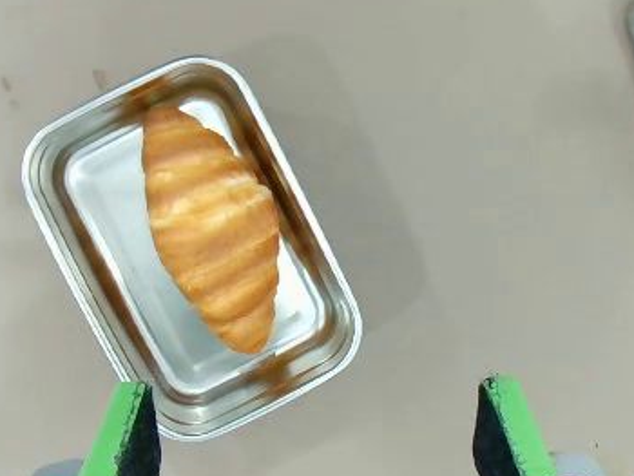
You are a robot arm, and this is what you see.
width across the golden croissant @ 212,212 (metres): 0.068
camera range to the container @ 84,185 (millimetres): 371
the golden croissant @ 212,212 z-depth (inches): 13.3
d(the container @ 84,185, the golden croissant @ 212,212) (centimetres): 8.8
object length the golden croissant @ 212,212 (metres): 0.123
